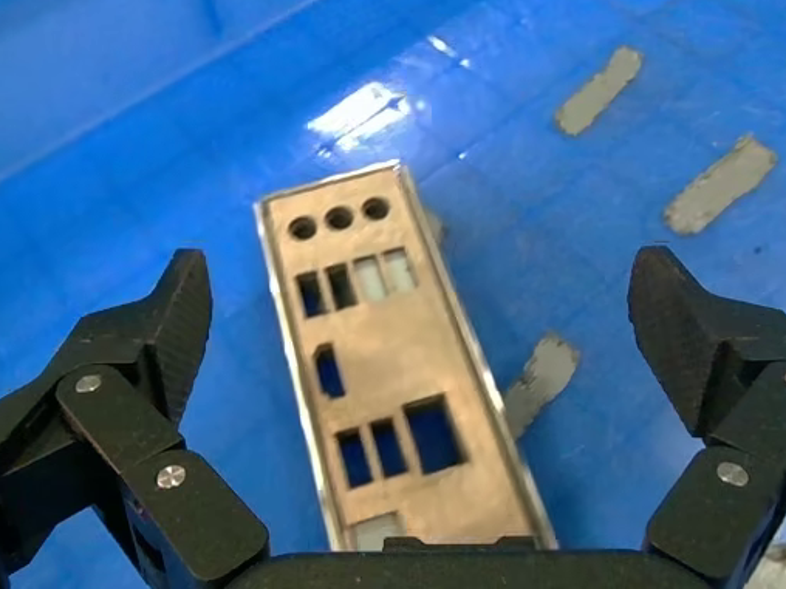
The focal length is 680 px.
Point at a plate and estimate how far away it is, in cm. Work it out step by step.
Position in the image: (395, 381)
Opposite edges: (298, 401), (480, 351)
Size in pixels = sqrt((480 - 298)^2 + (401 - 351)^2) = 189 px
True size ≈ 5.4 cm
Depth = focal length * true size / size in pixels = 680 * 5.4 / 189 = 19.4 cm
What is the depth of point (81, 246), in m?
0.241
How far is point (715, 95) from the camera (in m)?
0.261
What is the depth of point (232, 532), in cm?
7.7
